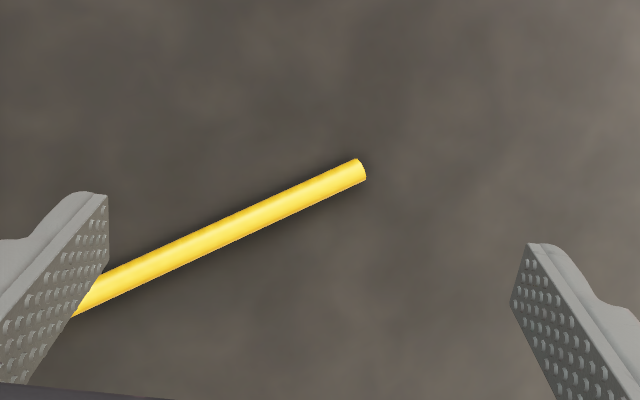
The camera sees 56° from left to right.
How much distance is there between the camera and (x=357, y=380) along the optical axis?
0.34 meters

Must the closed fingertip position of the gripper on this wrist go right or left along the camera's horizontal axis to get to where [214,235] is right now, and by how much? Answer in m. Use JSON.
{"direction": "left", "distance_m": 0.048}

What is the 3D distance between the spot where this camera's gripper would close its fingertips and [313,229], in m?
0.15

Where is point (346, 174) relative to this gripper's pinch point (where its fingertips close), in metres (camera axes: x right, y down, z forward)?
(0.014, -0.026, 0.133)

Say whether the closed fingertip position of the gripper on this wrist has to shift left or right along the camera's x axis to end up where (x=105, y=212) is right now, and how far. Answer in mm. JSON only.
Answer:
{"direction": "left", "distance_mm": 54}

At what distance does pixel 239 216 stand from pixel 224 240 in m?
0.01

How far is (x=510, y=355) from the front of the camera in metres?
0.38

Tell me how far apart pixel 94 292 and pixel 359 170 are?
136 millimetres

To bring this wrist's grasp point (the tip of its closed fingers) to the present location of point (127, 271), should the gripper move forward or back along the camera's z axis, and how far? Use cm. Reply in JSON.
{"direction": "forward", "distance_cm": 11.0}

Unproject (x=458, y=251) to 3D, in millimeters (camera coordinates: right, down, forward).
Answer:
(79, 29, 343)

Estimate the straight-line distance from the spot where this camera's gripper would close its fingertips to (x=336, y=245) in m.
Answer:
0.15

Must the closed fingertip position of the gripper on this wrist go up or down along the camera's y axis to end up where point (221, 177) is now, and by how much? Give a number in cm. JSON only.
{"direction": "up", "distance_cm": 2.5}

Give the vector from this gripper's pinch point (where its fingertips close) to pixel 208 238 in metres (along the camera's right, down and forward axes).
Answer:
(-0.051, 0.004, 0.118)

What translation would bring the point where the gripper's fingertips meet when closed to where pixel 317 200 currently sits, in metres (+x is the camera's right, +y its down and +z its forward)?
(0.000, -0.014, 0.133)

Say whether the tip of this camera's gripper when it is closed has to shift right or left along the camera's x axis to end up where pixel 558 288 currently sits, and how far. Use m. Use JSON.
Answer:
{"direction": "right", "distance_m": 0.056}

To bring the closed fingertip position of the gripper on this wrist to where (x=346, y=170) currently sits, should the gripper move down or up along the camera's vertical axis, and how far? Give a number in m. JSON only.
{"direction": "up", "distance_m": 0.028}

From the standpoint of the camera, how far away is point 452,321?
354mm

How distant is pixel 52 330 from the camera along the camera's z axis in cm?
12.7

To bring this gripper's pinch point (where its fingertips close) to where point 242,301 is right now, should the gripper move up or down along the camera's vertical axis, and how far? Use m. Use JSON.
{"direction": "down", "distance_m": 0.038}
